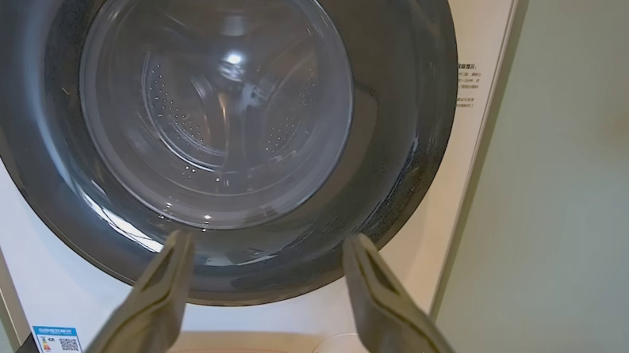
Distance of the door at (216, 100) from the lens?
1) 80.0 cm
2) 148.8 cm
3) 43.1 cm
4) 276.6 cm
3
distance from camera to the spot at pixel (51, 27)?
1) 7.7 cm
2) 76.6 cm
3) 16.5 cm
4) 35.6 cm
4
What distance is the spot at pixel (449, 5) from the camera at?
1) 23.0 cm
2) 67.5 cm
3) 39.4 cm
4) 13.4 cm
3
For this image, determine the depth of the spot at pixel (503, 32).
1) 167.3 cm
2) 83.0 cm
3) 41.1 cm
3
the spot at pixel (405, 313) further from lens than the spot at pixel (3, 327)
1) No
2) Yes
1
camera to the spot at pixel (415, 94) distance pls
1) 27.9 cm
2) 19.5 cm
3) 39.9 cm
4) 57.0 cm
3
